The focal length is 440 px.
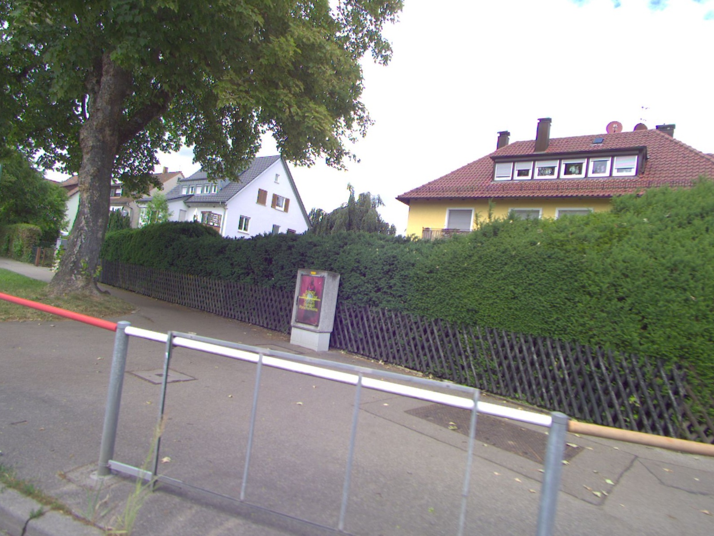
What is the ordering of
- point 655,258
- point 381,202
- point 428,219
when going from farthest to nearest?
point 381,202 → point 428,219 → point 655,258

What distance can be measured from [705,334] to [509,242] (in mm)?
2561

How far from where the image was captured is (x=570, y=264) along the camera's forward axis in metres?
5.81

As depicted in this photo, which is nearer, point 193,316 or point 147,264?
point 193,316

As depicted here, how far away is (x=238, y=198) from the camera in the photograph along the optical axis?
125 ft

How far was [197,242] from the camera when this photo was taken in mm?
12821

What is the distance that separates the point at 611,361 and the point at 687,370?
74cm

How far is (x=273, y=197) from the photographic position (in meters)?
41.0

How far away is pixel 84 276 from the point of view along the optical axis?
32.2 ft

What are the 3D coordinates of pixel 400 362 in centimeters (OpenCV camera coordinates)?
(74, 155, 751)

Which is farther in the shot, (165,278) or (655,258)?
(165,278)

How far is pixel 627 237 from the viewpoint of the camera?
5.64 meters

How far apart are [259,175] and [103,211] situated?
3041 cm

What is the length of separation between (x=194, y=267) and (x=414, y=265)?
756cm

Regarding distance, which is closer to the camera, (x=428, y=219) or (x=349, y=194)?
(x=428, y=219)

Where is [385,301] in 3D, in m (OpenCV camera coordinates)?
(0.52, 0.57, 7.87)

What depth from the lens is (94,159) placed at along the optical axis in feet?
32.4

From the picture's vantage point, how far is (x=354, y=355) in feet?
26.6

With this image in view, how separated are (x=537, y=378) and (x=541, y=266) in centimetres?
149

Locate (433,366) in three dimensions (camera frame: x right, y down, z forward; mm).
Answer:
(1209, 1505, 6969)

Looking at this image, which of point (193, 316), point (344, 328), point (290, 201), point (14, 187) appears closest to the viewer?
point (344, 328)

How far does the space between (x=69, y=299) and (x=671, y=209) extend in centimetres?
1068

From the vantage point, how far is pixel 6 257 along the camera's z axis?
2745 centimetres
